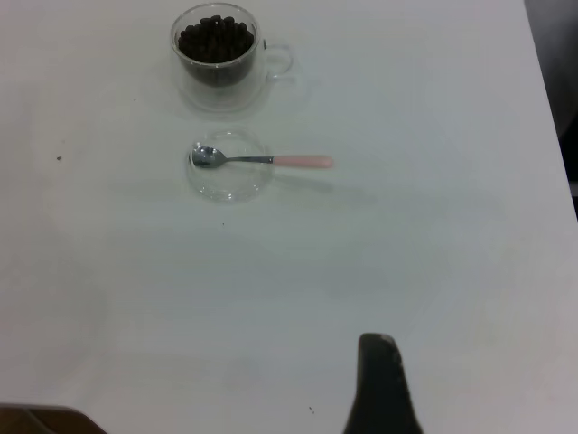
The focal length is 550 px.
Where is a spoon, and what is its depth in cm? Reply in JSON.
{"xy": [205, 157], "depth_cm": 55.0}
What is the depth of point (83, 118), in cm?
57.0
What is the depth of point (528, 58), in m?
0.62
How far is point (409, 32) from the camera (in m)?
0.64
